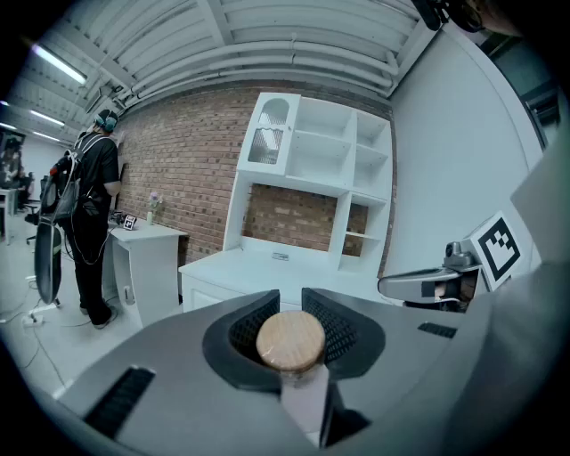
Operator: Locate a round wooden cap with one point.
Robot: (291, 338)
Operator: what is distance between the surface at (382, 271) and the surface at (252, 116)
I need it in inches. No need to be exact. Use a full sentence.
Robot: A string stretched from the surface at (382, 271) to the surface at (252, 116) would measure 64 in.
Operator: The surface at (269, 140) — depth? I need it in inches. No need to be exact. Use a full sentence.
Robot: Seen from the camera, the surface at (269, 140) lies at a depth of 29 in.
